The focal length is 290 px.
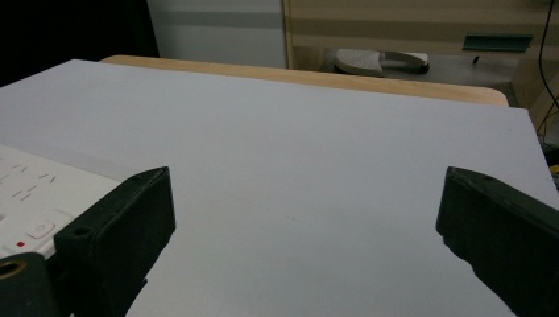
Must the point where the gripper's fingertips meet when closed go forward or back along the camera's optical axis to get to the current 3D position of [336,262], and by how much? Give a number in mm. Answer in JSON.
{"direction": "forward", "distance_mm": 80}

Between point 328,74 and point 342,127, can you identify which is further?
point 328,74

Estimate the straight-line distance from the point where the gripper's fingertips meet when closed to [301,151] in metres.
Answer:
0.181

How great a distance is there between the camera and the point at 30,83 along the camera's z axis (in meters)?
0.524

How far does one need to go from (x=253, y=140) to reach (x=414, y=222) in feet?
0.586

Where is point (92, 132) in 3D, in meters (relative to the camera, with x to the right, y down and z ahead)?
(-0.237, -0.032, 0.363)

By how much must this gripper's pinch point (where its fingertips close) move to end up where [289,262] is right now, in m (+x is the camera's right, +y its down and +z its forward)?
(-0.002, 0.064, 0.083)

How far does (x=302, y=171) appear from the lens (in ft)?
0.882

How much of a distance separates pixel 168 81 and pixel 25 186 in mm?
274

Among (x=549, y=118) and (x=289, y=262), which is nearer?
(x=289, y=262)

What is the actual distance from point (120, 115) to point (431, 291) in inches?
15.97

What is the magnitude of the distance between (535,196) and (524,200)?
0.206 metres

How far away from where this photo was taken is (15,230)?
0.684ft

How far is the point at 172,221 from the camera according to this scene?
91mm

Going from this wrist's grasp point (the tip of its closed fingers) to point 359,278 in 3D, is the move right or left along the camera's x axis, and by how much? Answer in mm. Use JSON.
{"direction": "right", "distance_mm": 42}

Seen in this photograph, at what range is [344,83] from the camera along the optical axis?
1.483 ft

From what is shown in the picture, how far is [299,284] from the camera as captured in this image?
182mm

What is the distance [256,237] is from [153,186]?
0.475ft

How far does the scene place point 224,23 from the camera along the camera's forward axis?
1.481 metres

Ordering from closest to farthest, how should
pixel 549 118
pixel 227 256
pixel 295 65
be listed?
pixel 227 256, pixel 549 118, pixel 295 65

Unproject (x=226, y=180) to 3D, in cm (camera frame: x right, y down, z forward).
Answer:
(-5.0, 2.1, 26.9)

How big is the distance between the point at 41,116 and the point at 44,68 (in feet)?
2.885

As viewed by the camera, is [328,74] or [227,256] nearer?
[227,256]

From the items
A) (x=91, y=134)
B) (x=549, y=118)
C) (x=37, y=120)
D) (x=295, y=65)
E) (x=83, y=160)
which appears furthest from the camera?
(x=295, y=65)

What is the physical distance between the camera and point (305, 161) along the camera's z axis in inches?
10.99

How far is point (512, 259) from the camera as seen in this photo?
0.068 meters

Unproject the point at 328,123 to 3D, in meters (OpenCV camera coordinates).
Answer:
(0.057, -0.040, 0.330)
